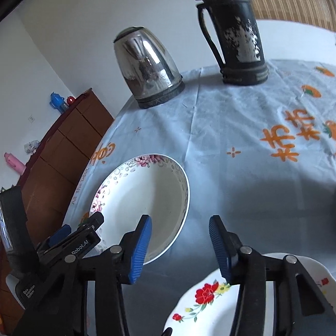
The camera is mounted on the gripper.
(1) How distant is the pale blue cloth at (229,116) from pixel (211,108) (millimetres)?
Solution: 54 mm or so.
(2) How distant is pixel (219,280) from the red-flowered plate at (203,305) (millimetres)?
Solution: 32 mm or so.
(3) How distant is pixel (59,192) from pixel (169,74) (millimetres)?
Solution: 1776 mm or so.
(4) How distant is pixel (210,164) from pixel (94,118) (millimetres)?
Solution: 2257 mm or so.
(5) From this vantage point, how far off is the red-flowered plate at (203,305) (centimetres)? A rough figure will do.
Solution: Maybe 10 cm.
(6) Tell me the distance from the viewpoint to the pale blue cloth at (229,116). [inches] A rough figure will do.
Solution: Approximately 11 in.
